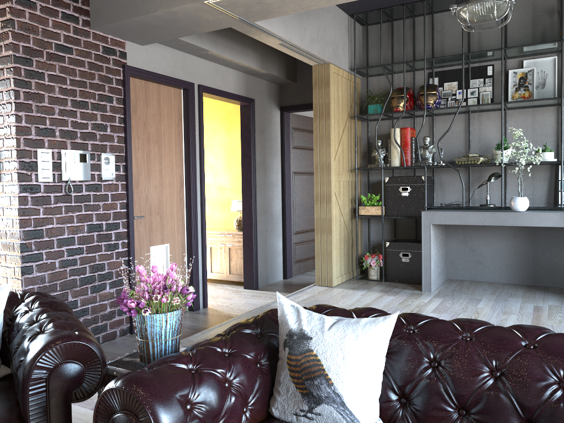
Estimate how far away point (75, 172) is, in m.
4.067
